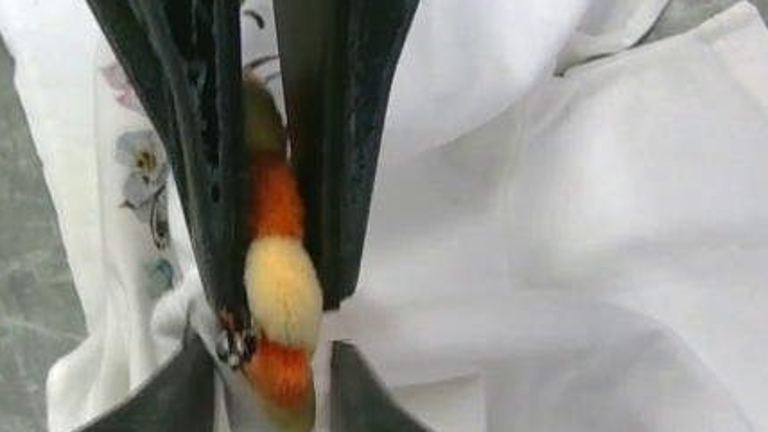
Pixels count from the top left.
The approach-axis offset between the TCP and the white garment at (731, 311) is 8cm.
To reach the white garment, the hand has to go right.
